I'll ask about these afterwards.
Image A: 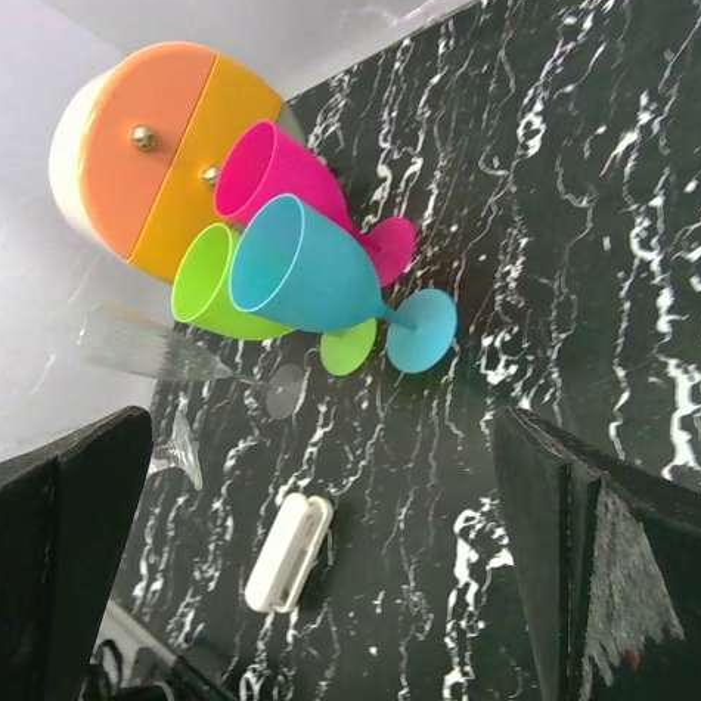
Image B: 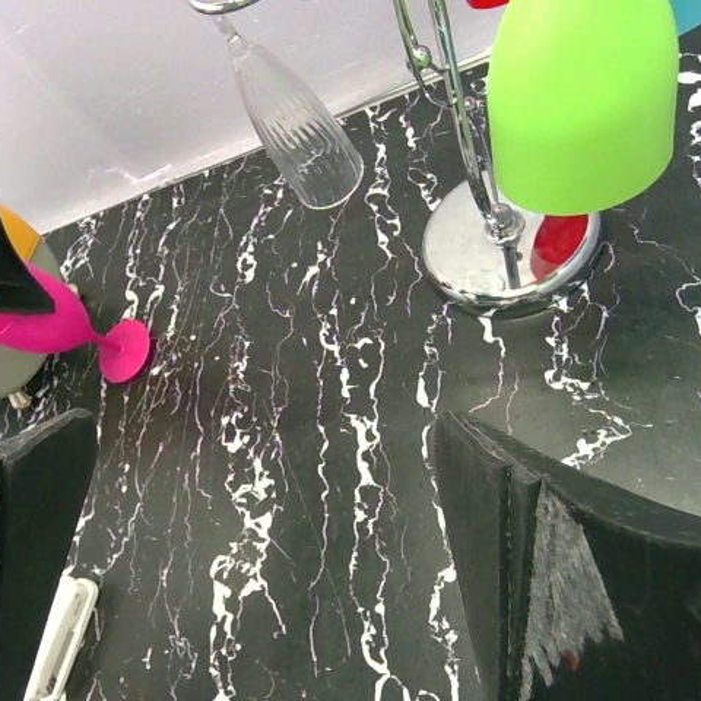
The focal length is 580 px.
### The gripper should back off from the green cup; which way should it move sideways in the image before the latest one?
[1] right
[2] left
[1] right

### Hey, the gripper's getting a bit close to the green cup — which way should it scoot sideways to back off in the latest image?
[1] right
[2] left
[2] left

